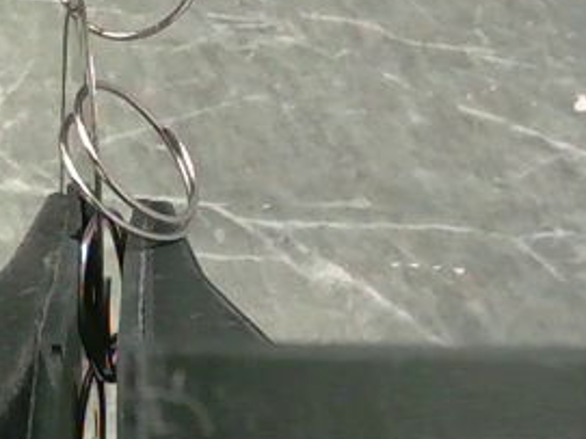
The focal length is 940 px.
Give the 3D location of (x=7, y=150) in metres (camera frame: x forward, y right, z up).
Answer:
(0.466, -0.147, 0.035)

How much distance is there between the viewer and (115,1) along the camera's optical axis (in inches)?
20.98

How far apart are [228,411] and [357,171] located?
45.6 cm

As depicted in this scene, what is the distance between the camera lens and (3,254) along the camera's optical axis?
434mm

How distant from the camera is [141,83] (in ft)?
1.648

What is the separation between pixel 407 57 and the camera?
536 mm

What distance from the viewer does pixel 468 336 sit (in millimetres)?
446

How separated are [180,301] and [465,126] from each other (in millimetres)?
432

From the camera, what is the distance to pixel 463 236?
47.5 cm

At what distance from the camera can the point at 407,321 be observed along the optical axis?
1.462ft

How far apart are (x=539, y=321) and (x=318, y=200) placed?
11.4 cm

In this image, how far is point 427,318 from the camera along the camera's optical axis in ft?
1.467

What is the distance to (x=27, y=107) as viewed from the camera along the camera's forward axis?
0.483m

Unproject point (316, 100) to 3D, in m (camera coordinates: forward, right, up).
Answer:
(0.510, 0.012, 0.065)

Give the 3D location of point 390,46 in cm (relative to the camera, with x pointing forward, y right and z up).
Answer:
(54.0, 5.4, 9.9)
